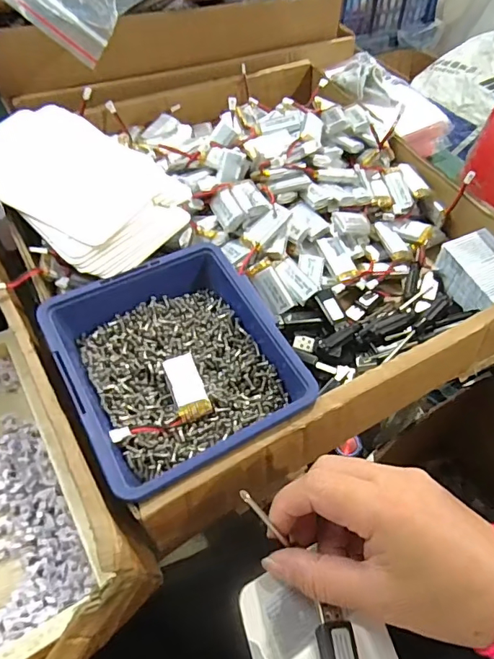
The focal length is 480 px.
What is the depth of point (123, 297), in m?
0.276
